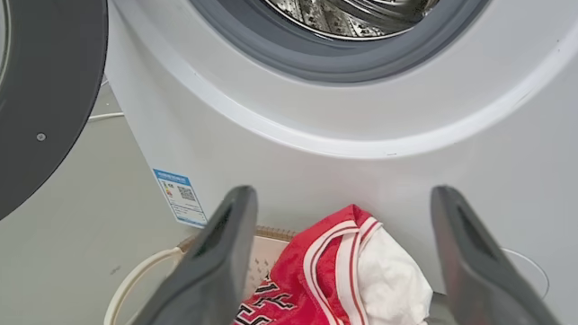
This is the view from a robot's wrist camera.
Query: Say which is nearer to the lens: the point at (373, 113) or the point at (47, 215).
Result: point at (373, 113)
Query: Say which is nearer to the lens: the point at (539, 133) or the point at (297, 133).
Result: point at (539, 133)
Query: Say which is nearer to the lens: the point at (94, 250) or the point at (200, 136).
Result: point at (200, 136)
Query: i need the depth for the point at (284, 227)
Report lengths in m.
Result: 0.616
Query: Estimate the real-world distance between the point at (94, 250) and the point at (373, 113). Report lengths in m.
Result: 0.577
